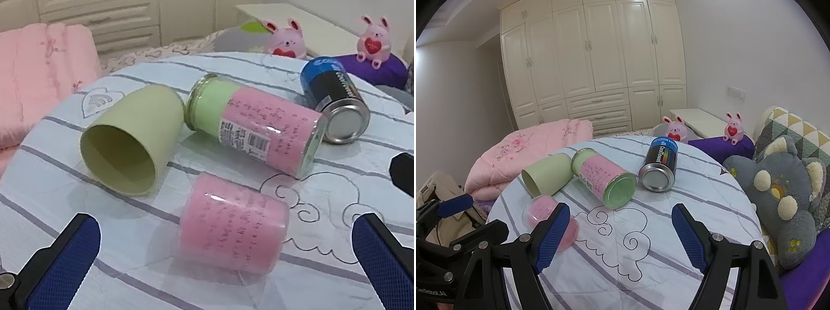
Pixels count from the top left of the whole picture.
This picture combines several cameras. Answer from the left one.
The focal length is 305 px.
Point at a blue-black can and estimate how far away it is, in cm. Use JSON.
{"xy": [336, 100], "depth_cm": 30.7}
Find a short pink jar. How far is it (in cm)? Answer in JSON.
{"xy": [234, 229], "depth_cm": 18.6}
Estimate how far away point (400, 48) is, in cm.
115.5
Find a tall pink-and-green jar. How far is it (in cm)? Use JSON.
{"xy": [255, 125], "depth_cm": 27.5}
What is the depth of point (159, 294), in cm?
19.0
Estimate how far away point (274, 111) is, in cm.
27.5
